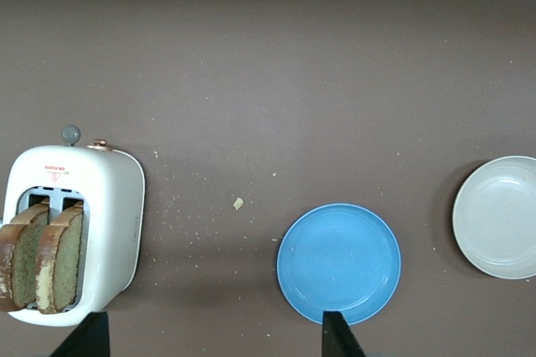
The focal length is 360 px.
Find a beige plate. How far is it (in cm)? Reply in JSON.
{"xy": [499, 219], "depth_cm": 58.6}
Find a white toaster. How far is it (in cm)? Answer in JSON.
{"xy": [111, 225], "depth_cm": 44.8}
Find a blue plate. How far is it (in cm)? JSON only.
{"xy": [340, 264], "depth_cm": 59.4}
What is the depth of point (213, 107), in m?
0.590
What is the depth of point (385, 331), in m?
0.603
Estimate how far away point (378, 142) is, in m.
0.592
